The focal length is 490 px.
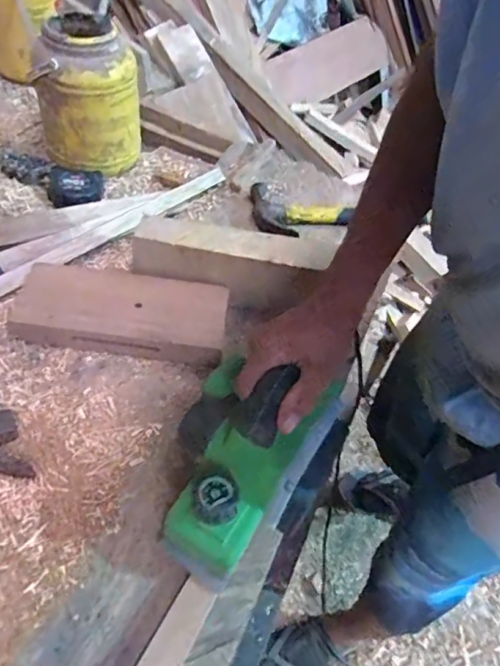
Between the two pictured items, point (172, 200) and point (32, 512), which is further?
point (172, 200)

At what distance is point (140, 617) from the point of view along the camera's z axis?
1.476ft

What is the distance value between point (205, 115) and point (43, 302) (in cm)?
87.5

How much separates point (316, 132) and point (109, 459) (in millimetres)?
1288

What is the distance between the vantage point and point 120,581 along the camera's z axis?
0.467 metres

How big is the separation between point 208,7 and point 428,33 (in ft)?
4.945

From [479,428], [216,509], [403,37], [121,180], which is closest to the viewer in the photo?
[216,509]

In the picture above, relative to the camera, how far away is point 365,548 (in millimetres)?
1214

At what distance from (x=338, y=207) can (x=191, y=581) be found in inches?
23.89

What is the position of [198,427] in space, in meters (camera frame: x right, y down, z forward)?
(-0.060, 0.111, 0.571)

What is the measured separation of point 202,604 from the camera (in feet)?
1.490

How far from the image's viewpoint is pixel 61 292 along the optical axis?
608 millimetres

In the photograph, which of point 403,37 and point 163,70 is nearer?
point 163,70

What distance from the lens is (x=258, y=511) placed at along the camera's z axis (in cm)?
45.2

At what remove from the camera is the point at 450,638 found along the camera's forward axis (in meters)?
1.084

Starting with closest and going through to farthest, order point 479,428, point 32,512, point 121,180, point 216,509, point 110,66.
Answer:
point 216,509
point 32,512
point 479,428
point 110,66
point 121,180

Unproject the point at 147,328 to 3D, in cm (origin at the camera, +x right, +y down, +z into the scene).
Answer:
(-12.7, -0.6, 60.2)

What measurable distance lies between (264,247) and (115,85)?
36.5cm

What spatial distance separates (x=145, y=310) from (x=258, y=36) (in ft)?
4.036

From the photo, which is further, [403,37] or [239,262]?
[403,37]

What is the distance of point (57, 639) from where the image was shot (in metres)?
0.435

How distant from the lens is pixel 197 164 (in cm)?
91.2

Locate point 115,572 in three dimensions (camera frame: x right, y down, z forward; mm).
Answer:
(-130, 233, 472)
